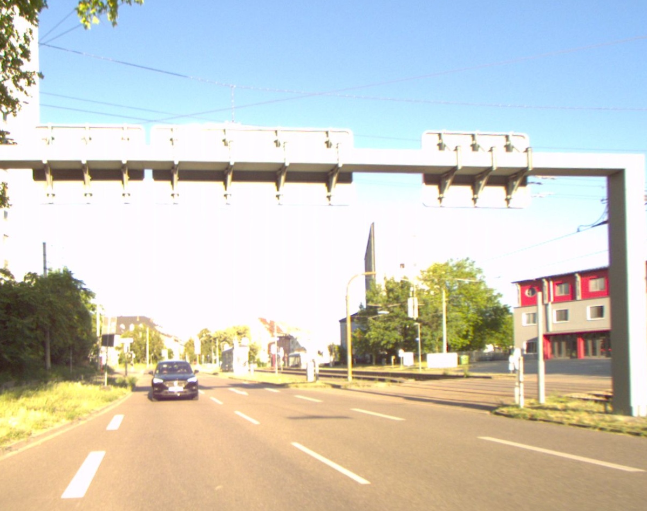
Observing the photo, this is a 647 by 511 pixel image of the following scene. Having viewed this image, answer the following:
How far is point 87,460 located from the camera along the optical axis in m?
7.24

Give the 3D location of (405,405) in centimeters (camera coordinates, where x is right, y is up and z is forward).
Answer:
(263, -508, 1723)

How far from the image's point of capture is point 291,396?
20.1 meters

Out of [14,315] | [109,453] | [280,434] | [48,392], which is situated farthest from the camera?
[14,315]

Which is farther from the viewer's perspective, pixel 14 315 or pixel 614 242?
pixel 14 315

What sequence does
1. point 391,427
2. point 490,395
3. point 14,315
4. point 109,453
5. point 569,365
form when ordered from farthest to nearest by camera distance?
point 569,365
point 14,315
point 490,395
point 391,427
point 109,453

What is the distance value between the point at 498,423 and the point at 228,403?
862cm

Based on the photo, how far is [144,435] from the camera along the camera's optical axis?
9.79 metres

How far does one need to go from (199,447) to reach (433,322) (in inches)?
3153

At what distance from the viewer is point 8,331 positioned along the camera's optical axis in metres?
23.9

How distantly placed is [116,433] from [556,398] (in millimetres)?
14249

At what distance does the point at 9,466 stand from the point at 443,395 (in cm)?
1715

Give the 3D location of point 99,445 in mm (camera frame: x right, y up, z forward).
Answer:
(-4459, -3704, 8656)

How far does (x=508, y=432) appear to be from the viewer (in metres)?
11.4

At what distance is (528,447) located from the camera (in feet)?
30.5

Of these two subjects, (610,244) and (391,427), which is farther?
(610,244)

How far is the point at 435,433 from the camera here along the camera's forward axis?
10.8 metres

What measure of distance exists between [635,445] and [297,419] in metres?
6.55

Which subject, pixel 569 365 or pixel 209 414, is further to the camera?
pixel 569 365

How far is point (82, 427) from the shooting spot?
36.8ft

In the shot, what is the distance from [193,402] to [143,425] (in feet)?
19.2

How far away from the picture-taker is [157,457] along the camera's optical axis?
25.2ft

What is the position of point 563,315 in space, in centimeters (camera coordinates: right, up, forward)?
(3197, -931, 8016)
